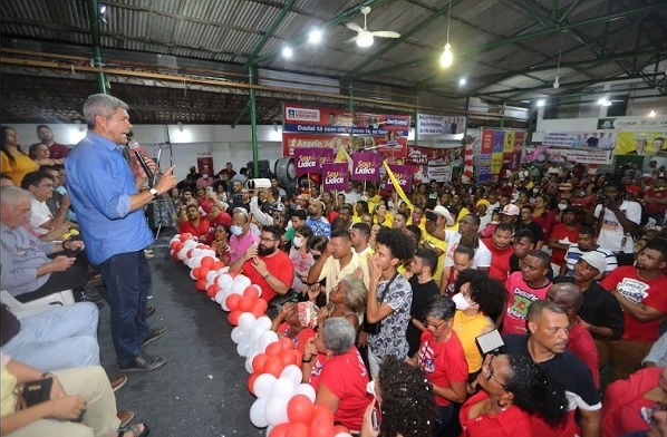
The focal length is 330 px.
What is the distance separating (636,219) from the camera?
484 centimetres

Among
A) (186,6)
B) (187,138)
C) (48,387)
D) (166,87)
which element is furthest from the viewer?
(187,138)

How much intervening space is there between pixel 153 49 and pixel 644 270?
957 cm

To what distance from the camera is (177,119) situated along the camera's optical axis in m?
11.0

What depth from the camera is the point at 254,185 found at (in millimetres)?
6971

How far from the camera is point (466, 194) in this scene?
31.1 ft

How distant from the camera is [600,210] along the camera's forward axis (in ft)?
17.3

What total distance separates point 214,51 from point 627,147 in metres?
16.6

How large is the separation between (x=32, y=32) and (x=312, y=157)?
606cm

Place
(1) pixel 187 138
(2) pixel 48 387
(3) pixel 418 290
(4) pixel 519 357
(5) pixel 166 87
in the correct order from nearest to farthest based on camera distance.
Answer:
(2) pixel 48 387 < (4) pixel 519 357 < (3) pixel 418 290 < (5) pixel 166 87 < (1) pixel 187 138

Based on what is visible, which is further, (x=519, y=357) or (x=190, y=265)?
(x=190, y=265)

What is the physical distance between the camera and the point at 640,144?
44.4 feet

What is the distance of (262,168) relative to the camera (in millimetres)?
11840

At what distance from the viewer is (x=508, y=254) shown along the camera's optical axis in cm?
383

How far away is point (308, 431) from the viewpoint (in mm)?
2018

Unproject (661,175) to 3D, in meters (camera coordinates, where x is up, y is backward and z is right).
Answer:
(1.61, -12.33, 12.34)

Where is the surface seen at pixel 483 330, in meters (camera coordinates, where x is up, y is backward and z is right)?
(-0.79, -2.31, 1.06)

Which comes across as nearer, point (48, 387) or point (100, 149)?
point (48, 387)

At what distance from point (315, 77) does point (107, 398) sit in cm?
1092

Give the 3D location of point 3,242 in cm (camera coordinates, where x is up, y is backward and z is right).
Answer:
(-7, -97, -98)

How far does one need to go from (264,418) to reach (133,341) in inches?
49.8

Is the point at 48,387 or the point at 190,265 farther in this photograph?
the point at 190,265

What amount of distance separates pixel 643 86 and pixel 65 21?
24.1 meters
